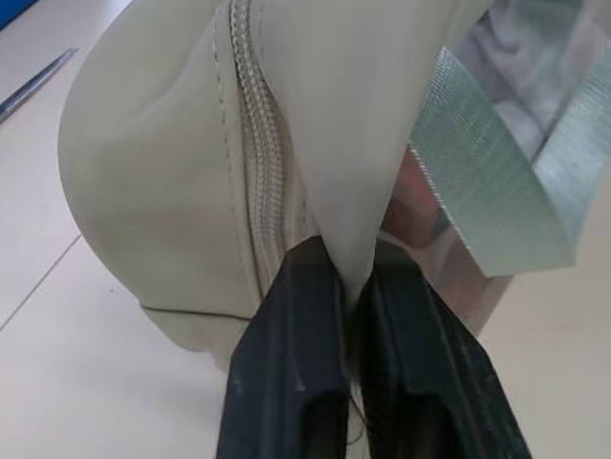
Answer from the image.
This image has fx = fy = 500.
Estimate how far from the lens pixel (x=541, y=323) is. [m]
0.193
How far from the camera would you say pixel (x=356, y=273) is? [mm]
77
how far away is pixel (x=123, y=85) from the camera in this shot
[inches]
4.4
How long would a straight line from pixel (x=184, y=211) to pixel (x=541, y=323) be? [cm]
15.0
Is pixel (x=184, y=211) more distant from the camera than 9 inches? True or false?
false
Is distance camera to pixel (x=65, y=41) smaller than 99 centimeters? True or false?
true
